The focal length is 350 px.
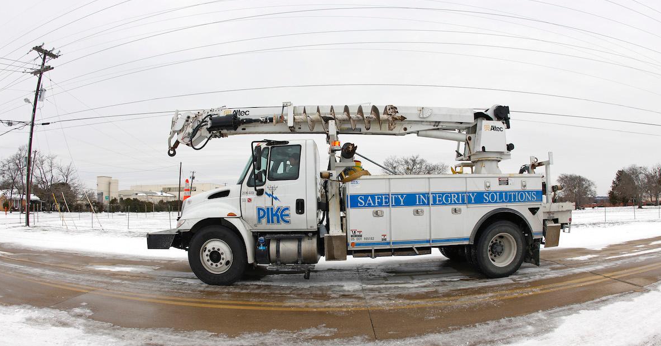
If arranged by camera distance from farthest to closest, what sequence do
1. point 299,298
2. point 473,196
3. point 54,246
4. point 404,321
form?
1. point 54,246
2. point 473,196
3. point 299,298
4. point 404,321

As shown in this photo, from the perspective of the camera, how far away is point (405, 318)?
4.55 meters

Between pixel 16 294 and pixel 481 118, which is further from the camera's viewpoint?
pixel 481 118

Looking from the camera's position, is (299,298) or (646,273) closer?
(299,298)

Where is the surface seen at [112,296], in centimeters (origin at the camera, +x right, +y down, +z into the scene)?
(-358, 202, 583)

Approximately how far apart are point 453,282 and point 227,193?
444 cm

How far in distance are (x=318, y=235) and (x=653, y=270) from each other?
659 cm

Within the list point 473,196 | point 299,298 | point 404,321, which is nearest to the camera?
point 404,321

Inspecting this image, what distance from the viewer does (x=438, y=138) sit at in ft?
25.3

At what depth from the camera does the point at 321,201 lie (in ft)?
22.3

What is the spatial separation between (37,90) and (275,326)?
24206mm

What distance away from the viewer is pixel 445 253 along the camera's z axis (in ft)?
27.5

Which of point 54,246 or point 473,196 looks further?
point 54,246

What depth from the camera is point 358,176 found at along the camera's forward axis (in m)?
6.28

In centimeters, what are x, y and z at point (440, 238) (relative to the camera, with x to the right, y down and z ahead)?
(201, 120, 649)

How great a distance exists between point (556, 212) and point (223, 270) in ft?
21.4

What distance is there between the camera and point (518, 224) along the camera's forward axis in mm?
6983

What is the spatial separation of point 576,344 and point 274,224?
4.60 metres

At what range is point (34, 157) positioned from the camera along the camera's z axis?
55219 mm

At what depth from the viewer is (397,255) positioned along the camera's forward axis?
6470 mm

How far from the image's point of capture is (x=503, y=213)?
6811 millimetres

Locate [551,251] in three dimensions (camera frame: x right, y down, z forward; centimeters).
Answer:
(593, 211, 949)

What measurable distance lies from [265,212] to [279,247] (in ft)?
2.20
